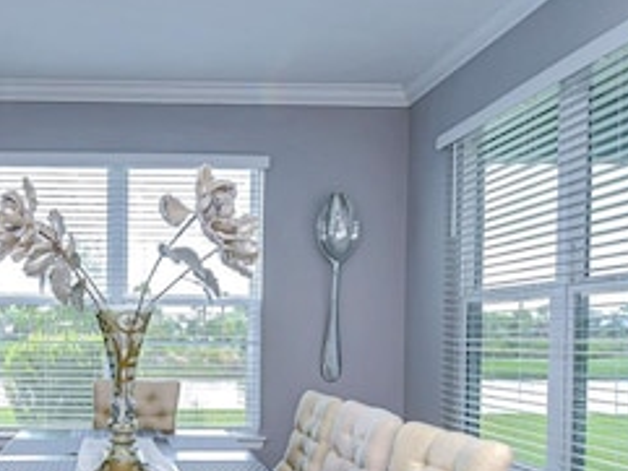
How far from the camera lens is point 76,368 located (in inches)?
164

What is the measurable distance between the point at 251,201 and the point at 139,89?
3.01 feet

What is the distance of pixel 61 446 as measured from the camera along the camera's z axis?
8.78 ft

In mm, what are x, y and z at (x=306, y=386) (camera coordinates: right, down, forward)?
(-68, 895, 4491)

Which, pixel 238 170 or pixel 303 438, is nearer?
pixel 303 438

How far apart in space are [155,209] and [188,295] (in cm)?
55

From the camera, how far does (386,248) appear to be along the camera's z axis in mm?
4708

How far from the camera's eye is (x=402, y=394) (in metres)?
4.64

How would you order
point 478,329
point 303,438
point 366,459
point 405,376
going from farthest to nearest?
point 405,376
point 478,329
point 303,438
point 366,459

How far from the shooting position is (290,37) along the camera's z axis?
3.83m

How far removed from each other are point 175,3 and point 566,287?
6.42 feet

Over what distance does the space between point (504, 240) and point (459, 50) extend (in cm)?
101

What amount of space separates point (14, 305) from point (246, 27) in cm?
200

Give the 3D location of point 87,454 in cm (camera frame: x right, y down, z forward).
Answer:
(-77, 75, 243)

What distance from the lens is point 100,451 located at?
8.19 feet

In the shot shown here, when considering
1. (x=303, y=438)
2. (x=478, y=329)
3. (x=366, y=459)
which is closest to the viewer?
(x=366, y=459)

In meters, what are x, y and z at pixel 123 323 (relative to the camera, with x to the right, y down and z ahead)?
(-0.55, 0.26, 2.12)

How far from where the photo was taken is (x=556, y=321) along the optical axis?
3.30 m

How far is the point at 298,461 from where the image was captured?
2.66 m

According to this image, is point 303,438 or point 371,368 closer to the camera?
point 303,438

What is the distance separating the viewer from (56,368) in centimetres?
413

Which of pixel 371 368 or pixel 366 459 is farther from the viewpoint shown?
pixel 371 368

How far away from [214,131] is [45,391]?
1821 millimetres
